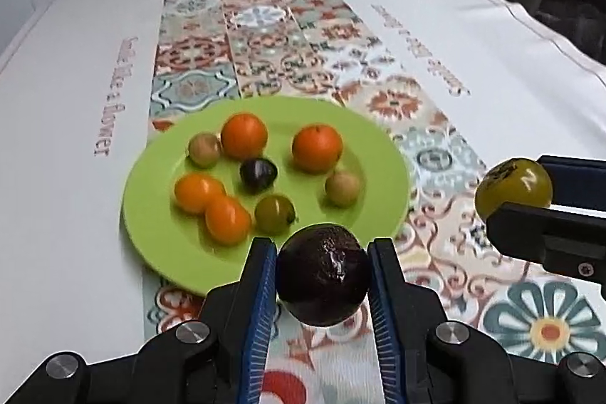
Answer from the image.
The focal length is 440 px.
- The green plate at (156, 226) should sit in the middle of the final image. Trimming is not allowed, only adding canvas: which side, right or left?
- left
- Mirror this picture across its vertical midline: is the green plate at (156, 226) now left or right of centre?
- right
